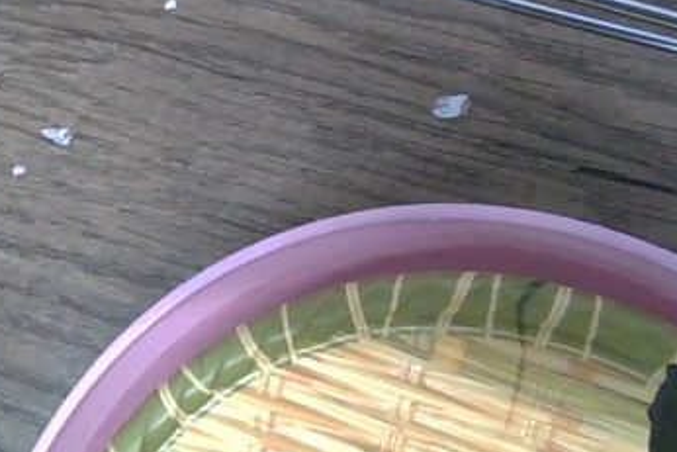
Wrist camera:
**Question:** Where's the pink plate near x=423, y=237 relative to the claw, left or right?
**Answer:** Confirmed: right.

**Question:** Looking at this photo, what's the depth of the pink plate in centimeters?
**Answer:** Approximately 16.0 cm.

